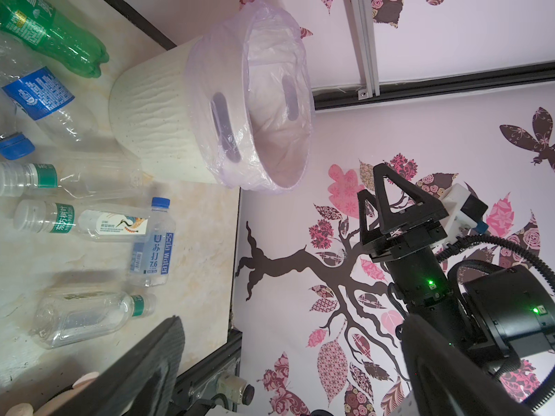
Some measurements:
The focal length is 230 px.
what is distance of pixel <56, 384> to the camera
Approx. 0.390 m.

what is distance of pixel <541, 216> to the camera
Approx. 0.495 m.

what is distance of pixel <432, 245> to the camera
Approx. 0.250 m.

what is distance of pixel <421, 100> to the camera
Approx. 0.620 m.

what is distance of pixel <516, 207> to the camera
Approx. 0.516 m.

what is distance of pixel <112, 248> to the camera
Approx. 0.448 m.

